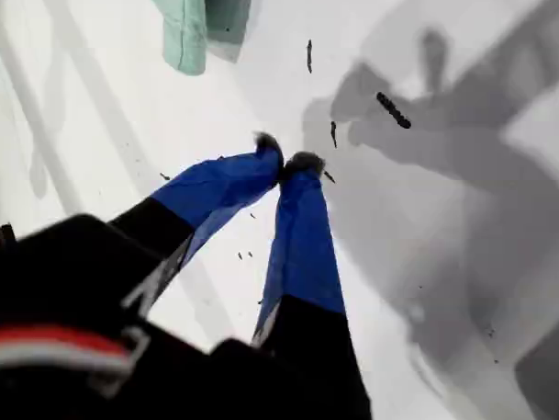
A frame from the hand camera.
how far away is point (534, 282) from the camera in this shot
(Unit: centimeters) Point (534, 282) sits 12.3 centimeters from the camera.
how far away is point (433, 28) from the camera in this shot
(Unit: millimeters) The z-distance from the camera to point (433, 28) is 122 millimeters.
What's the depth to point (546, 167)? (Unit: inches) Along the camera's viewing axis, point (546, 167) is 4.4 inches out.
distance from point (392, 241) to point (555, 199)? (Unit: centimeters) Point (392, 241) and point (555, 199) are 5.2 centimeters apart.
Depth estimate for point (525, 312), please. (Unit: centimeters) In this image, the depth of point (525, 312) is roughly 12.8 centimeters.
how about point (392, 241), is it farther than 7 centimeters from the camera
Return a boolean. true
